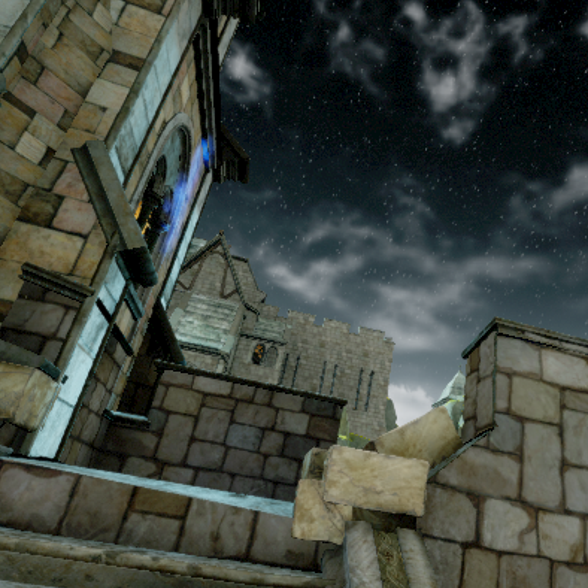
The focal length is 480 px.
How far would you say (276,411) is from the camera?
6.83m

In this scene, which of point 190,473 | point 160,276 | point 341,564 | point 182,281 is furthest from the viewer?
point 182,281

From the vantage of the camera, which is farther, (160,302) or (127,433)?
(160,302)

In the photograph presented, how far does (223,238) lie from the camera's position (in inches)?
1595

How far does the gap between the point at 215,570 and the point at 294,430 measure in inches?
159

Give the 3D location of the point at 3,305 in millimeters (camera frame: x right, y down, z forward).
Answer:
(-2593, 116, 4846)

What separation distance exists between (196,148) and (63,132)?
13.3 ft

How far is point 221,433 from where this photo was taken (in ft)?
21.8

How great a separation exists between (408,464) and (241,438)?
12.5 ft

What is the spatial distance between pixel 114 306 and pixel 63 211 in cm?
109

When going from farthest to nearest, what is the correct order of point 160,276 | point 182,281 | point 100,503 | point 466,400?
point 182,281 → point 160,276 → point 466,400 → point 100,503

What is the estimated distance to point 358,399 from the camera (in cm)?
3962

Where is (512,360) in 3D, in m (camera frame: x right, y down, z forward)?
(1.82, 0.55, 3.70)

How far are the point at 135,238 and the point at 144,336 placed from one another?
432 cm

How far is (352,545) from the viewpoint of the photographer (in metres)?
2.87

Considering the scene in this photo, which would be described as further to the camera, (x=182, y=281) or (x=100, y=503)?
(x=182, y=281)

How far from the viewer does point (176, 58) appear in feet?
23.4

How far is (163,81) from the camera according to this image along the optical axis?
6.82 m

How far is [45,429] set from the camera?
464 cm

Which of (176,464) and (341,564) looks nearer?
(341,564)

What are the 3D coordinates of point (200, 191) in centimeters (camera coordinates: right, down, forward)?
(-185, -211, 1046)

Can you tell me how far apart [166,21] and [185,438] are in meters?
5.39

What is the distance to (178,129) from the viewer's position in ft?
27.5
